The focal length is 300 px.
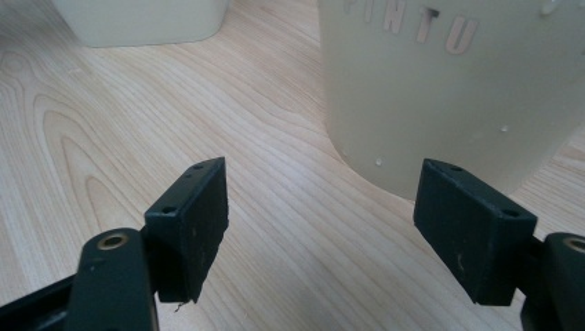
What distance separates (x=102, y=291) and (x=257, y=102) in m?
0.18

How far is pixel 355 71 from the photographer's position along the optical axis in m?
0.13

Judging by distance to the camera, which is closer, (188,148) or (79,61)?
(188,148)

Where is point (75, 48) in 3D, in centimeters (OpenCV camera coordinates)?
(-20.9, -11.2, 28.7)

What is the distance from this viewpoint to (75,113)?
0.23 m

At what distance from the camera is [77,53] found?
28.2 cm

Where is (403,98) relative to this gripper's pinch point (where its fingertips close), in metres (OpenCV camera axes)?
(0.036, -0.034, 0.009)

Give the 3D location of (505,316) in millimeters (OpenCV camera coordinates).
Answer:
(91, 64, 126)

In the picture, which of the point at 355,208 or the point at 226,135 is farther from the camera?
the point at 226,135

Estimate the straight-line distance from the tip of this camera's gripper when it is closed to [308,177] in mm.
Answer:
66

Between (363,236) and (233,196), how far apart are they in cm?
7.4

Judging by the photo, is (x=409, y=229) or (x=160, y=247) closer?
(x=160, y=247)

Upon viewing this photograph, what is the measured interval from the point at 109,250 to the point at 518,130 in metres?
0.14

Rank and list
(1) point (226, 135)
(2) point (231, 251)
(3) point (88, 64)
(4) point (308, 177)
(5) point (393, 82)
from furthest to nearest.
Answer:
(3) point (88, 64) → (1) point (226, 135) → (4) point (308, 177) → (2) point (231, 251) → (5) point (393, 82)

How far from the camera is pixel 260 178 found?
0.18 meters

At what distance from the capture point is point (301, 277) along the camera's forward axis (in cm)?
14.1

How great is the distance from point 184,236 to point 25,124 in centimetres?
23.5

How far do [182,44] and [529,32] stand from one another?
10.70 inches

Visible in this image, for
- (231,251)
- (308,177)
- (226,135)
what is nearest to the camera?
(231,251)

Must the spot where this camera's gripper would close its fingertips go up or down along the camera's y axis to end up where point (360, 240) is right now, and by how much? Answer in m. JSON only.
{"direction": "down", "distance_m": 0.032}

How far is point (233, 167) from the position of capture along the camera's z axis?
0.605 feet

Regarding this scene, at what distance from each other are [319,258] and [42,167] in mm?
186

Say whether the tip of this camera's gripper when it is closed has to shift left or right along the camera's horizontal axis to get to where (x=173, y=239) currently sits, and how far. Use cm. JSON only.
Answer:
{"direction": "left", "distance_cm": 3.5}

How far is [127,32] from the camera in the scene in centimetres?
27.4

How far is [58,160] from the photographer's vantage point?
0.642 ft

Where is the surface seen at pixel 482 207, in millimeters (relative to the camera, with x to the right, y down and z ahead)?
(45, 10, 71)

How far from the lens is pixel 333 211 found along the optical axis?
16.3cm
